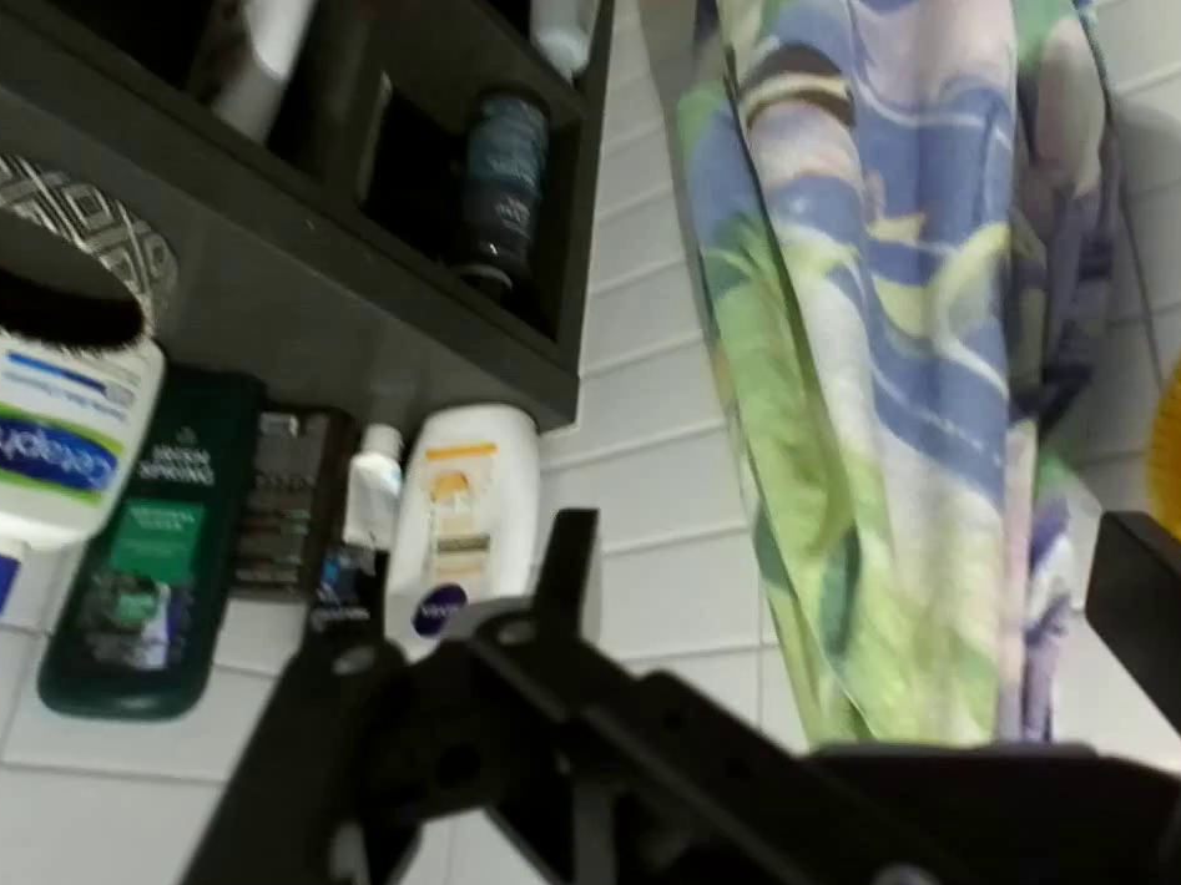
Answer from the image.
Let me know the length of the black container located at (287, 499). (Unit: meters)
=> ~0.137 m.
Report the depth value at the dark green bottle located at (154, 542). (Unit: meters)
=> ~0.559 m.
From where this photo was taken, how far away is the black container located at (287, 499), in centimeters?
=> ~63.9 cm.
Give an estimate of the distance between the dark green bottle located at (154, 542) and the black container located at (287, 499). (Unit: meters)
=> ~0.095 m.
